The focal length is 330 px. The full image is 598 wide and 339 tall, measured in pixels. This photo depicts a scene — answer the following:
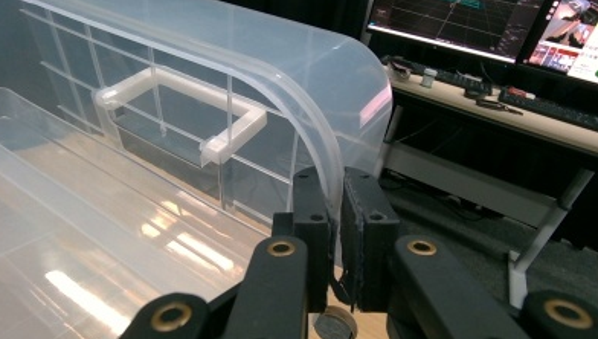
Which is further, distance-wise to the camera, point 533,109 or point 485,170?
point 485,170

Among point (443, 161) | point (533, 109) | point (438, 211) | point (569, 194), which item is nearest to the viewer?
point (533, 109)

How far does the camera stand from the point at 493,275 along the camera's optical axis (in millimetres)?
1461

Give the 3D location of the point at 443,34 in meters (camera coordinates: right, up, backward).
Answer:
(0.602, 0.563, -1.370)

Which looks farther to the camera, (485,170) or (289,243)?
(485,170)

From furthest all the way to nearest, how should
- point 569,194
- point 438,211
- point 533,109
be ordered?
point 438,211, point 569,194, point 533,109

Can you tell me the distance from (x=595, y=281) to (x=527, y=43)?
46.52 inches

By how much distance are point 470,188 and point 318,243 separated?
1.611 meters

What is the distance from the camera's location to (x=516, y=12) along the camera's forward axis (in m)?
1.231

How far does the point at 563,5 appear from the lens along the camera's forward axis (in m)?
1.151

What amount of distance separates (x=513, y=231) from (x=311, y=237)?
208.7 cm

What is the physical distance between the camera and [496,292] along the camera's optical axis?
4.508ft

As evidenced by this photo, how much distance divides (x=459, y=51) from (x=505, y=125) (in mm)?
625

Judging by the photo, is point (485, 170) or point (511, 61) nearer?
point (511, 61)

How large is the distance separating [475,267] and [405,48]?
1049 mm

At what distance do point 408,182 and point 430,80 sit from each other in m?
1.021

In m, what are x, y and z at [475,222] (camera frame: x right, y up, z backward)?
(0.968, -0.289, -1.800)

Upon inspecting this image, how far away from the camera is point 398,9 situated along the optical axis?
4.641 ft

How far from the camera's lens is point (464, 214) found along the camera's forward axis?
1.849 meters

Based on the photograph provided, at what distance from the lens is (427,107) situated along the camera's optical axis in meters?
0.975

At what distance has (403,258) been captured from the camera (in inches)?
2.75

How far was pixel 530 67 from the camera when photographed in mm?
1261

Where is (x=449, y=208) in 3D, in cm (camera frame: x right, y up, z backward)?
(85.9, -22.2, -187.7)
